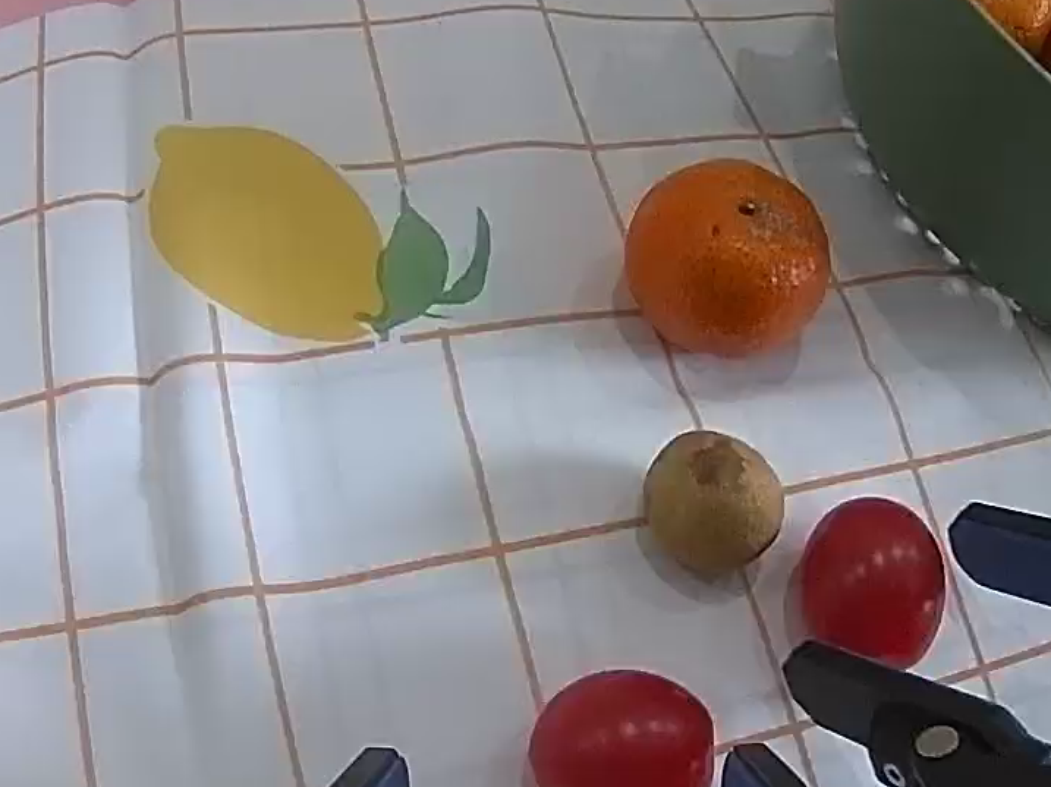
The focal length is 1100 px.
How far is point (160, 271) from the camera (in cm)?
22.2
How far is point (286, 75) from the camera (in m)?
0.254
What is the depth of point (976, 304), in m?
0.267
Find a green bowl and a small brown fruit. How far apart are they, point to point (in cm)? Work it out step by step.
Green bowl: pixel (978, 138), depth ≈ 22.0 cm
Small brown fruit: pixel (717, 501), depth ≈ 20.8 cm
Gap in the image plane ≈ 10.2 cm
Depth gap = 22.0 − 20.8 = 1.2 cm
Straight-line distance = √(gap in the image plane² + depth gap²) = √(10.2² + 1.2²) = 10.3 cm
